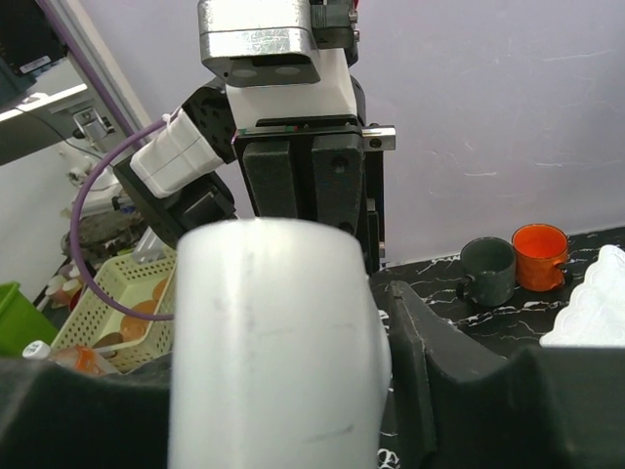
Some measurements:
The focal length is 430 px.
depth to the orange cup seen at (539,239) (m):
0.737
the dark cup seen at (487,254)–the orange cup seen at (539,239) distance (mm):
92
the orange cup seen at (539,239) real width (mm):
78
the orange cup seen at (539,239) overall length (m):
0.116
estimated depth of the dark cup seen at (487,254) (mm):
746
